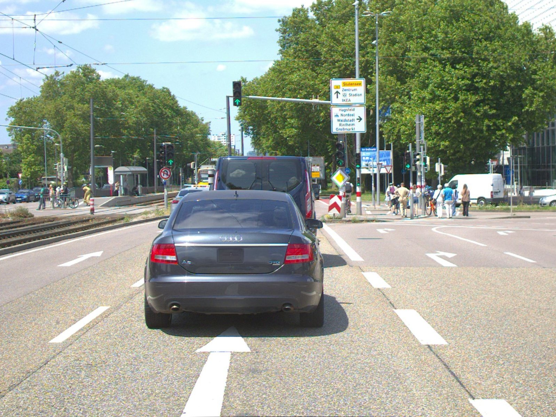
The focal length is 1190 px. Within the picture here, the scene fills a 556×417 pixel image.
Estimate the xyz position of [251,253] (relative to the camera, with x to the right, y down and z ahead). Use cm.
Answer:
(-26, 43, 1148)

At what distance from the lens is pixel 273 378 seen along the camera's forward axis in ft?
30.5

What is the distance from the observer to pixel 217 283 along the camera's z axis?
1135 cm

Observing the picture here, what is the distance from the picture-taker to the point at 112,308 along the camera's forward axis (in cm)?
1427

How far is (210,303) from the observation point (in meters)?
11.4

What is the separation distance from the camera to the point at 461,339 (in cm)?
1165

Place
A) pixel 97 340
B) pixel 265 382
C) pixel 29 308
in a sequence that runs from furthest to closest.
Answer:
pixel 29 308
pixel 97 340
pixel 265 382

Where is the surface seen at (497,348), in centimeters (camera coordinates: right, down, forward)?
(204, 129, 1108)

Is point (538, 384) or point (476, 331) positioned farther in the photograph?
point (476, 331)

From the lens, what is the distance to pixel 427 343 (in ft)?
37.4

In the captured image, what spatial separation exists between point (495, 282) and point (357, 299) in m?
3.71

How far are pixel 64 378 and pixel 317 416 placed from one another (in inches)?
92.6

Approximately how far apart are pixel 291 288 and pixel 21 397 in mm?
3615

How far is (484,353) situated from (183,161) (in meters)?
49.3

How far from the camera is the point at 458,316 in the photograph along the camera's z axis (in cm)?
1368

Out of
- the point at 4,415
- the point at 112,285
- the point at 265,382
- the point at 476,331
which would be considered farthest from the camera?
the point at 112,285

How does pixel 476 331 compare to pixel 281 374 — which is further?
pixel 476 331

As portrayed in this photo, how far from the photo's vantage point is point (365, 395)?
28.7 feet

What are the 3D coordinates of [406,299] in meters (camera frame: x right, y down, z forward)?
(1.68, 1.18, 15.58)

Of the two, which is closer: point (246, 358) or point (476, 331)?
point (246, 358)

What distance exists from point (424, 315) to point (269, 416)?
20.1 ft

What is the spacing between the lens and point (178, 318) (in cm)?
1200

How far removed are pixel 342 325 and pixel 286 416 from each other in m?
4.87
